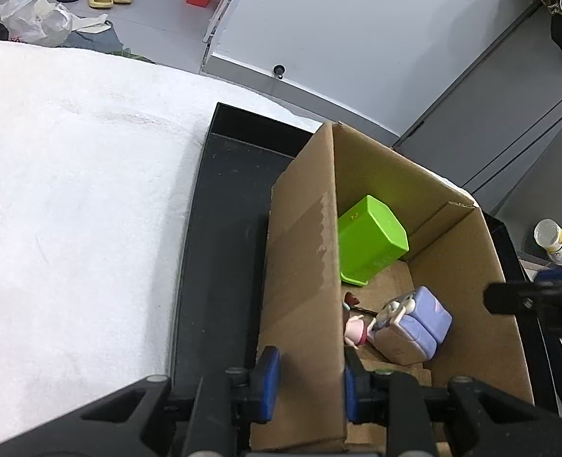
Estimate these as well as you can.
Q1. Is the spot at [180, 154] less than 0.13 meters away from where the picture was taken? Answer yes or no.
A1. No.

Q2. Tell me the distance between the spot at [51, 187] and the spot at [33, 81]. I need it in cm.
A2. 14.5 centimeters.

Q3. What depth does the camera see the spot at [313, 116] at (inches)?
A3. 56.9 inches.

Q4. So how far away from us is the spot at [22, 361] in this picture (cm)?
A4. 15.2 centimeters.

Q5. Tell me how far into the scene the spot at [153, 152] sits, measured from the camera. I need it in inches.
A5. 11.3 inches.

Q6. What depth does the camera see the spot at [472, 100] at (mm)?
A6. 1237 millimeters.

